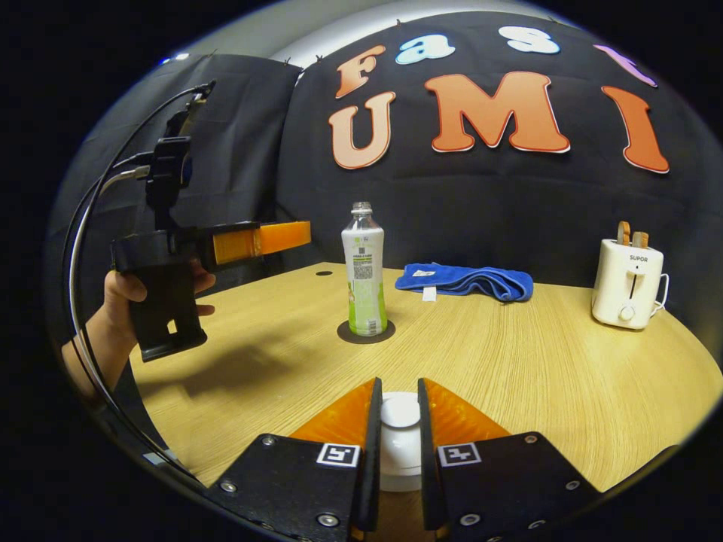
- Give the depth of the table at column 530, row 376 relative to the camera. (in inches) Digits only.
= 7.7
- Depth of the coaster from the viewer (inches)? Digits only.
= 13.8
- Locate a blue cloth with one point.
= column 466, row 281
